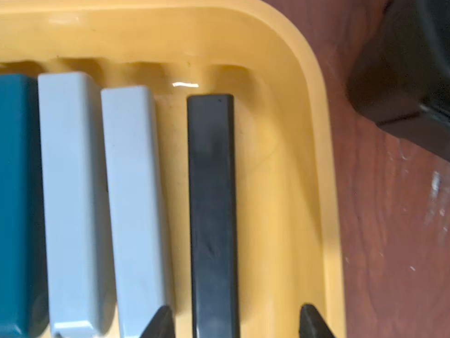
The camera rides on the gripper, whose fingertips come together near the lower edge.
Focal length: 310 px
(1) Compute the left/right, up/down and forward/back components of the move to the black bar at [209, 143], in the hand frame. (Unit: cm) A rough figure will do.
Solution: Approximately 2 centimetres to the left, 1 centimetre up and 10 centimetres forward.
